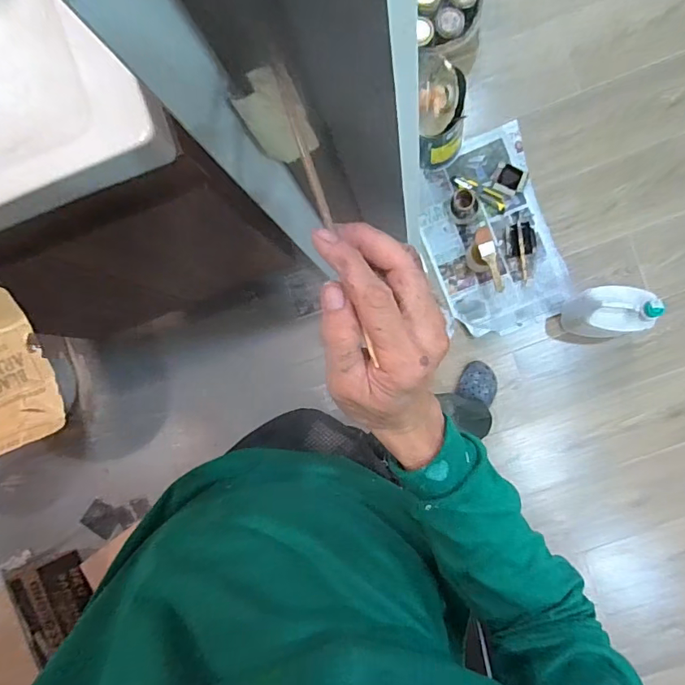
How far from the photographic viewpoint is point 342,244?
25.6 cm

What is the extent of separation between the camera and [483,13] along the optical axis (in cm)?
137.1

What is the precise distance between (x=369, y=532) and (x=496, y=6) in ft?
4.950

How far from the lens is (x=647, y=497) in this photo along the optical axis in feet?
3.964

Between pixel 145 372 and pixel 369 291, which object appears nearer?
pixel 369 291

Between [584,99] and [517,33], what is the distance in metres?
0.293

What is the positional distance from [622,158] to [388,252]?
4.302 feet

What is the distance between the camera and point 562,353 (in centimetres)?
126.5

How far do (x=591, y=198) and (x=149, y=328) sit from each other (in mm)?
1265

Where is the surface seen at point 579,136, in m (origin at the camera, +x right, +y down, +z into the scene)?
(0.637, -0.538, 1.265)

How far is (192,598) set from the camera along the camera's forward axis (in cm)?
29.6

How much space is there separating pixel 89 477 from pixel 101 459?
65mm

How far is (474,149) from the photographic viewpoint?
1.329 meters

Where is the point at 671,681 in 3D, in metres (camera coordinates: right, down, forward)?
(0.954, 0.983, 1.174)

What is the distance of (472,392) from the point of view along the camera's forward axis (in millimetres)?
1240

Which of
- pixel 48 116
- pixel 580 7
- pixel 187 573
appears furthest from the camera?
pixel 580 7

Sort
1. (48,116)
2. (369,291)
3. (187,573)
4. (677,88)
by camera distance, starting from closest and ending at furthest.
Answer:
(369,291) < (187,573) < (48,116) < (677,88)

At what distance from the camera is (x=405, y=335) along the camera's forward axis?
0.258 m

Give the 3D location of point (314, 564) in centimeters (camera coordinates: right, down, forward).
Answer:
(-1.9, 16.0, 32.8)

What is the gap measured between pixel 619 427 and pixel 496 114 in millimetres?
964

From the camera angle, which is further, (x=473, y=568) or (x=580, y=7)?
(x=580, y=7)

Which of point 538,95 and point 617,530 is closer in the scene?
point 617,530

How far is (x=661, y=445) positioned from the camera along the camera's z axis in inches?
48.97
